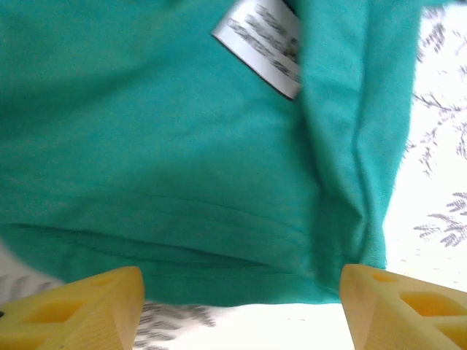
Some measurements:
Which direction, right or left, takes the gripper closer to the teal cloth at x=153, y=156?
Answer:
left
To reach the tag, which way would the teal cloth at x=153, y=156 need to slide across the image, right or left?
Answer:
right
To head to the teal cloth at x=153, y=156, should the tag move down or up in the image?
Answer:
down
